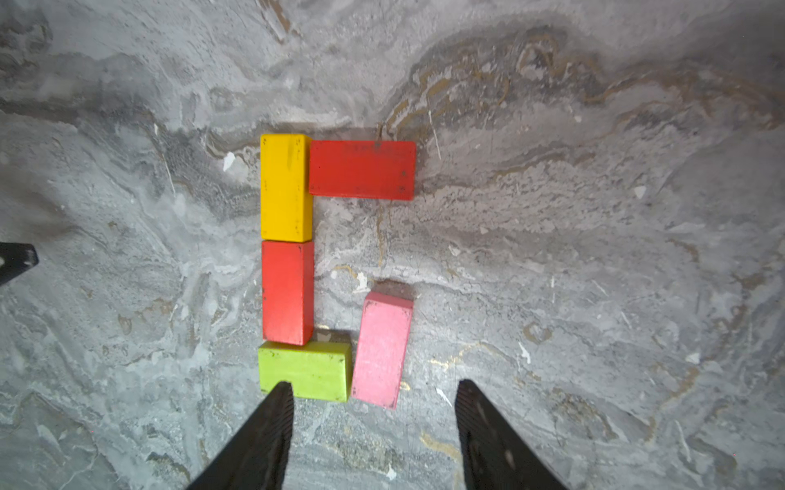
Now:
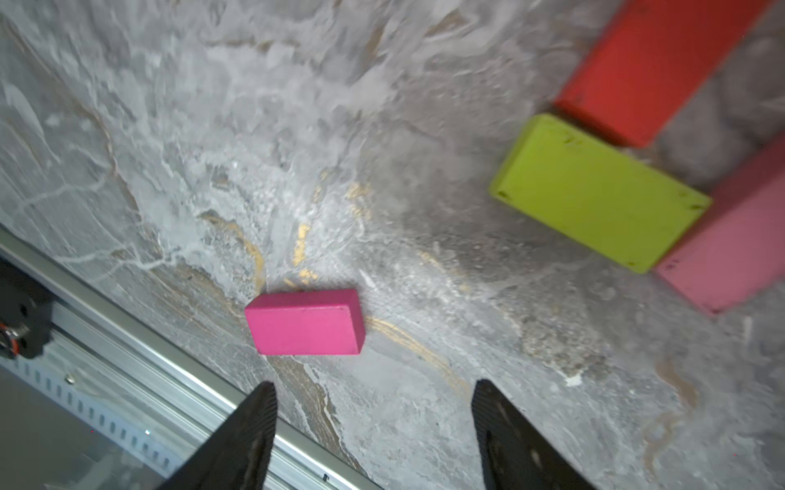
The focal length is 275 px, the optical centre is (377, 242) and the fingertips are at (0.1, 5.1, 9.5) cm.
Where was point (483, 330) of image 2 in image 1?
[322, 462]
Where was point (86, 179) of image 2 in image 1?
[85, 463]
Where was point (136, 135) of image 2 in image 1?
[104, 425]
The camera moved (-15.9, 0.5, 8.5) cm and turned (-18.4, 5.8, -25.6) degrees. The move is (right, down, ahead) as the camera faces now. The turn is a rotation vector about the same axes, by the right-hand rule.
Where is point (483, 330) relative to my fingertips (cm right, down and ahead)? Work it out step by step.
Match in image 1: (322, 462)
Lens distortion: small
Without the rotation = (322, 462) rotated by (18.4, -5.8, 25.6) degrees = (242, 308)
Disparity in x = 242 - 483 = -241 px
Pixels from centre = 242 - 377 = -135 px
Depth = (focal length * move right - pixels from centre * move ahead) / disparity = (275 * (-15.9) - (-135) * 8.5) / (-241) = (-4372.5 - (-1147.5)) / (-241) = -3225 / (-241) = 13.4 cm
Right of the camera ≈ 5.2 cm
Down from the camera ≈ 4.0 cm
From the fingertips = (right, down, depth) - fingertips = (5.2, 4.0, 13.4) - (0.1, 5.1, 9.5) = (5.1, -1.1, 3.9) cm
Is that point where the fingertips would close? no
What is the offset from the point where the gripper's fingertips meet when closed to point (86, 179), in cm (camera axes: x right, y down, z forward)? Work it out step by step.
Match in image 1: (85, 463)
Lens distortion: small
Without the rotation = (85, 463) rotated by (18.4, -5.8, 25.6) degrees = (9, 221)
Disparity in x = 9 - 86 = -77 px
Pixels from centre = 9 - 377 = -368 px
Depth = (focal length * move right - pixels from centre * move ahead) / disparity = (275 * (-15.9) - (-368) * 8.5) / (-77) = (-4372.5 - (-3128)) / (-77) = -1244.5 / (-77) = 16.2 cm
Right of the camera ≈ -17.1 cm
Down from the camera ≈ -3.5 cm
From the fingertips = (right, down, depth) - fingertips = (-17.1, -3.5, 16.2) - (0.1, 5.1, 9.5) = (-17.2, -8.6, 6.7) cm
Is that point where the fingertips would close? no
